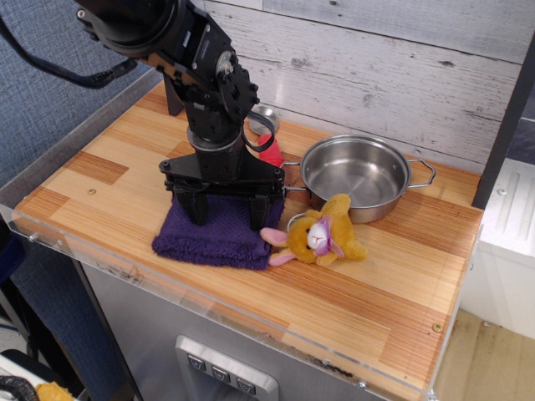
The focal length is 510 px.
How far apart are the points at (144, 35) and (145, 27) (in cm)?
0.5
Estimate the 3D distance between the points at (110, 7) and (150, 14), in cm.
1.8
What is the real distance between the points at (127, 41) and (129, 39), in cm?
0.3
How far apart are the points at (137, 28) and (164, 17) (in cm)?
1.3
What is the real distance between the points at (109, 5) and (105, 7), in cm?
0.5
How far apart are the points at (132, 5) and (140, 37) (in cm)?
1.9
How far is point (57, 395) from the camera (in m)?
0.257
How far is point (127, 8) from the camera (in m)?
0.218
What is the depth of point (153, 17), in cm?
23.1
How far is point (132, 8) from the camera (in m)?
0.221
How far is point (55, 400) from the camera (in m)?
0.255
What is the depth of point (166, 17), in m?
0.237
